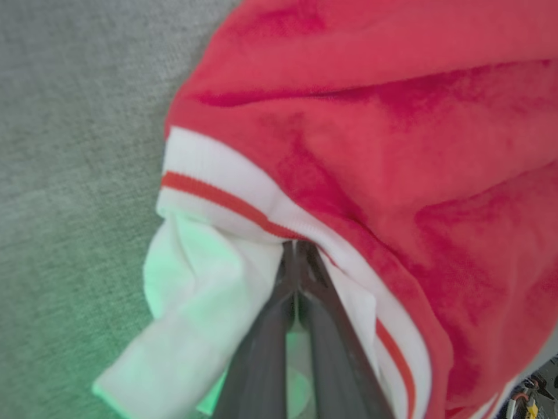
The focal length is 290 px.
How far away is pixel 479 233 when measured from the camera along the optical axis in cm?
11.3

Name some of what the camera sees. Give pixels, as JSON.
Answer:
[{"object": "white sleeve", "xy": [198, 291]}]

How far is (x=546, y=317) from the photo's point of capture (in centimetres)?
13.6

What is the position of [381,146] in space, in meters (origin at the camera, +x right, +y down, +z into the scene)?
(0.036, -0.022, 0.100)

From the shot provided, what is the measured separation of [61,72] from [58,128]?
17 mm

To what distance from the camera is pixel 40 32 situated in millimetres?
83

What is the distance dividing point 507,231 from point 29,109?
0.176 metres

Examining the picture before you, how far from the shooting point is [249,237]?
0.092 metres

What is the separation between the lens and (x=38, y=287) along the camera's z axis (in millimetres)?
90

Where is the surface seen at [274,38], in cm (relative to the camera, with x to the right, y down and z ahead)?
(-0.2, -5.7, 9.3)

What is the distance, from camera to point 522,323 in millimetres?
134

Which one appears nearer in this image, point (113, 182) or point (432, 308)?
point (113, 182)

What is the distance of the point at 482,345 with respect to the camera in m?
0.113

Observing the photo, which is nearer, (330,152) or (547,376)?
(330,152)

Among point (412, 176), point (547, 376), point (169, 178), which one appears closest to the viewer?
point (169, 178)

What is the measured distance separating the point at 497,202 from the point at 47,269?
0.553 ft

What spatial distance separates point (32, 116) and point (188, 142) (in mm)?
47

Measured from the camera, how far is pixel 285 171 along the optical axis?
0.096m
